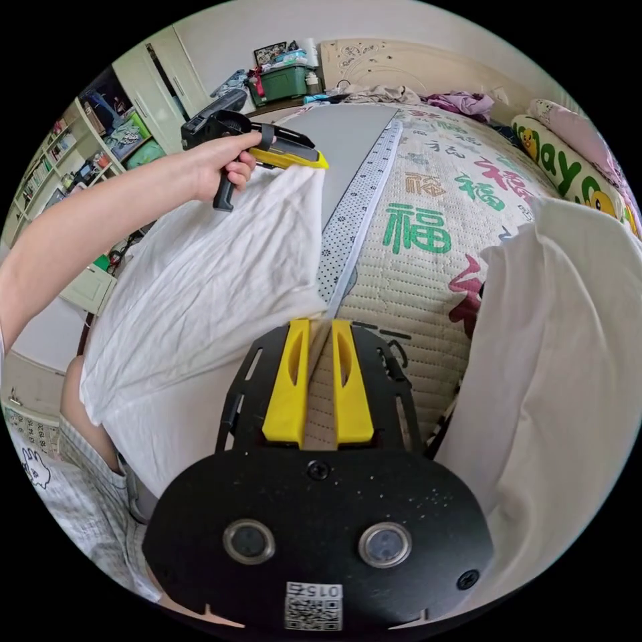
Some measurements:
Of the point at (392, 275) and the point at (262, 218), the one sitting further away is the point at (262, 218).
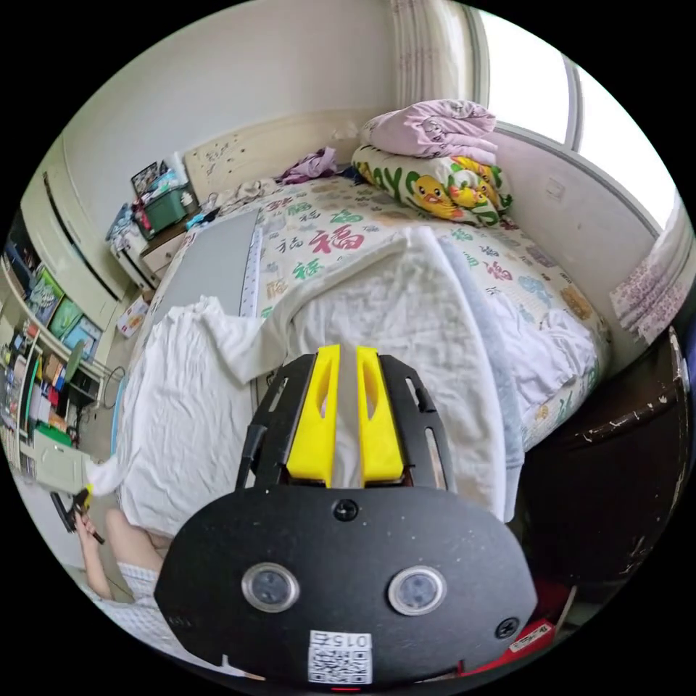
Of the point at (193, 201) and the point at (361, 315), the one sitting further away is the point at (193, 201).
